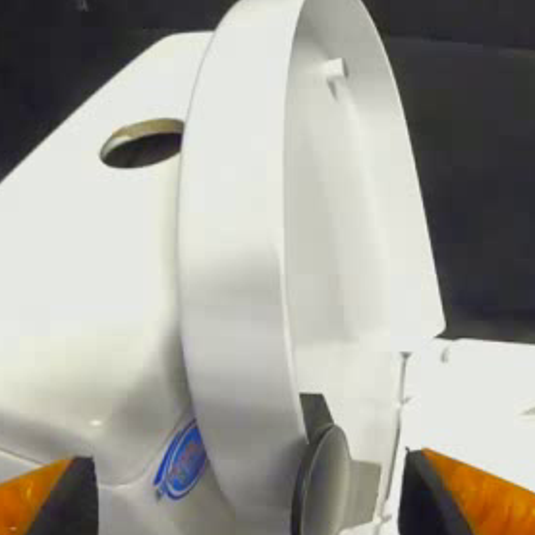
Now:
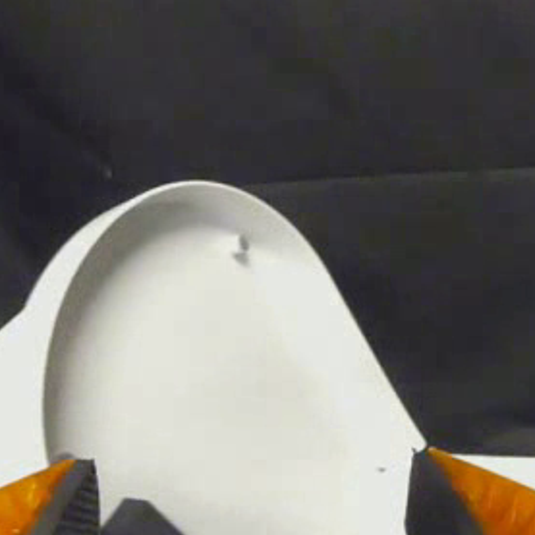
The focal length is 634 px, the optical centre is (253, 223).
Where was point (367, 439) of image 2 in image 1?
[391, 316]
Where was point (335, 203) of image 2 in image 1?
hidden
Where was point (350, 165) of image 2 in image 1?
hidden
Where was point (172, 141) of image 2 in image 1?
out of view
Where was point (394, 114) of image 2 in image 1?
out of view
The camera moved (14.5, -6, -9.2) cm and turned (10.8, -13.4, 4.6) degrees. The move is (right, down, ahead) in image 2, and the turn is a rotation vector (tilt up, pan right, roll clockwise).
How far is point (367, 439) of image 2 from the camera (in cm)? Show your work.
Same point in image 1: (391, 316)
Lens distortion: too large to triangulate
Estimated depth: about 57.1 cm
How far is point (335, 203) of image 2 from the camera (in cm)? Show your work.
Same point in image 1: hidden, so can't triangulate
Estimated depth: about 79.9 cm
